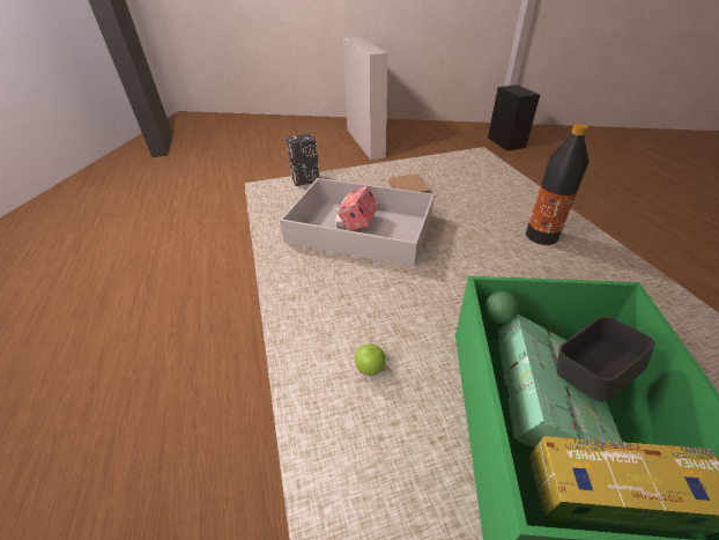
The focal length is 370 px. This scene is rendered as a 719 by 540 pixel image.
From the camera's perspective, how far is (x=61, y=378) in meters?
1.51

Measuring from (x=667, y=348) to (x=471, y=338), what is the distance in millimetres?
294

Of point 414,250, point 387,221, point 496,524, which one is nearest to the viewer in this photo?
point 496,524

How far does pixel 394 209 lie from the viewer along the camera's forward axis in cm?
117.6

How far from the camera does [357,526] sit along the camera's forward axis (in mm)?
534

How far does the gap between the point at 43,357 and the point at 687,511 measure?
207.7cm

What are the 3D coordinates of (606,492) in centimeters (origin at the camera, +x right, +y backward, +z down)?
(28.5, -42.5, 25.4)

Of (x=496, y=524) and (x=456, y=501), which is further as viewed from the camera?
(x=456, y=501)

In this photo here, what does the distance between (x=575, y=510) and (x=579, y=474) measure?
41mm

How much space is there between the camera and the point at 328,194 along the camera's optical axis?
122.2 centimetres

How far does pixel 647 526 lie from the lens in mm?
452

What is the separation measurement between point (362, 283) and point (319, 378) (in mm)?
281

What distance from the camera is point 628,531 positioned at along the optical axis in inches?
20.35

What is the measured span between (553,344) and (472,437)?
21.5 centimetres

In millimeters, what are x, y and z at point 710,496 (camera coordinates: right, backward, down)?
(400, -420, 257)

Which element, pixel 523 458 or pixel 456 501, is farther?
pixel 523 458

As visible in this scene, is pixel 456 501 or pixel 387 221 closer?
pixel 456 501

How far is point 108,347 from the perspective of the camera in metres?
1.62

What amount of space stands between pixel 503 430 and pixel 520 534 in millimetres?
109

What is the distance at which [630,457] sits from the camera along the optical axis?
17.80 inches

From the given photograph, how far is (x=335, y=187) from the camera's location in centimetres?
119.6

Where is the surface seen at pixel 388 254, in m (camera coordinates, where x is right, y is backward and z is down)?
(0.079, -0.969, -0.042)

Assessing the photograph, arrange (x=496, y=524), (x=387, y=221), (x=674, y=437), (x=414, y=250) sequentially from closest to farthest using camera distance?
1. (x=496, y=524)
2. (x=674, y=437)
3. (x=414, y=250)
4. (x=387, y=221)
